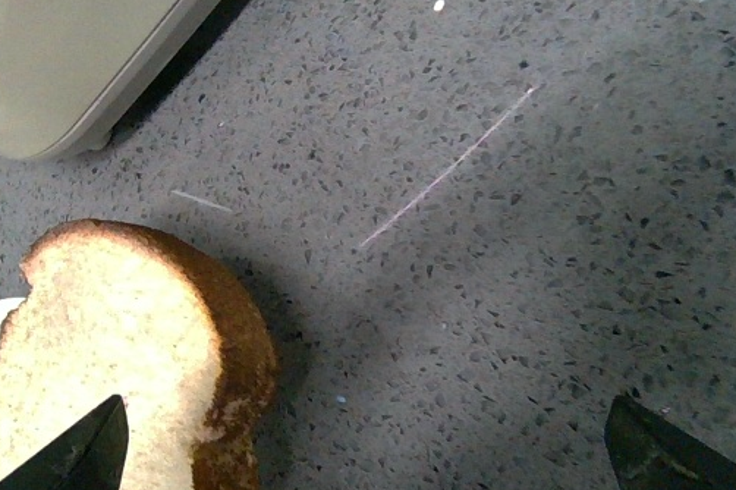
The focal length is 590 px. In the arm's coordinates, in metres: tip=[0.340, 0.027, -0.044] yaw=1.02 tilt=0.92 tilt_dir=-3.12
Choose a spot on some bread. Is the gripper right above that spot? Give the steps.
Bread: pixel (128, 313)
Going straight down, the gripper lands at: (447, 410)
Error right in the image: about -0.065 m
Error up in the image: about 0.021 m
Image right, in the arm's axes = (cos(yaw), sin(yaw)) = (cos(1.02), sin(1.02)) = (0.523, 0.852)
Image up, in the arm's axes = (-sin(yaw), cos(yaw)) = (-0.852, 0.523)
Move = error right * image right + error up * image up = -0.065 * (0.523, 0.852) + 0.021 * (-0.852, 0.523) = (-0.052, -0.044) m
Goal = tip + move = (0.340, 0.027) + (-0.052, -0.044) = (0.288, -0.017) m
Length of the move = sqrt((-0.052)^2 + (-0.044)^2) = 0.068 m
Lined up (within 0.02 m)? 0.068 >= 0.02, so no
